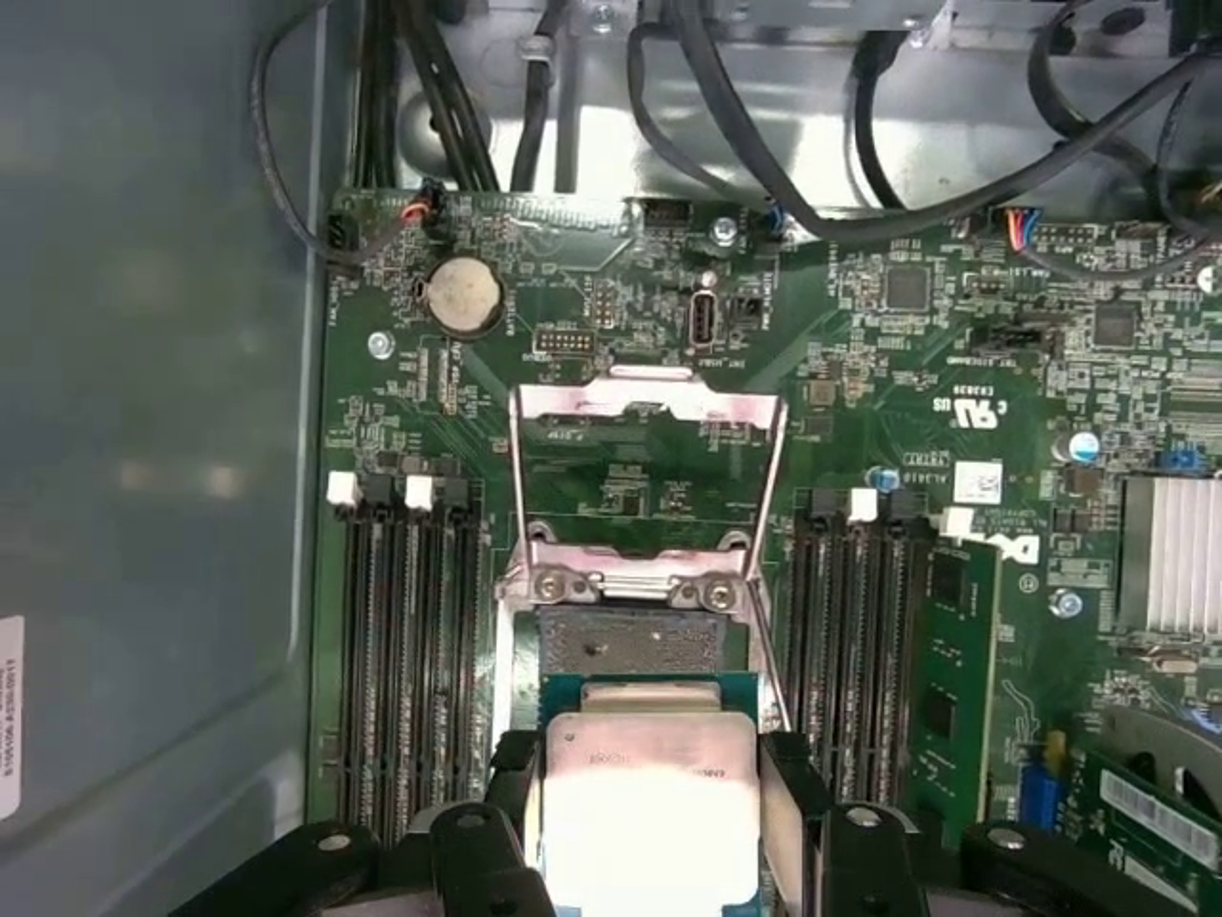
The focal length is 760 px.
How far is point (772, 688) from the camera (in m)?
0.208
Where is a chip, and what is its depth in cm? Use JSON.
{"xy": [905, 281], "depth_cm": 21.0}
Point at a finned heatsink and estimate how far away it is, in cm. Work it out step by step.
Position in the image: (1173, 514)
Endpoints: (1170, 478), (1170, 633)
Span in the image = 633 - 478 = 155 px
Actual span: about 4.1 cm
Depth = focal length * actual span / span in the image = 760 * 4.1 / 155 = 20.1 cm
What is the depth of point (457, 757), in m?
0.212
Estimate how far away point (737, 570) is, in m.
0.206
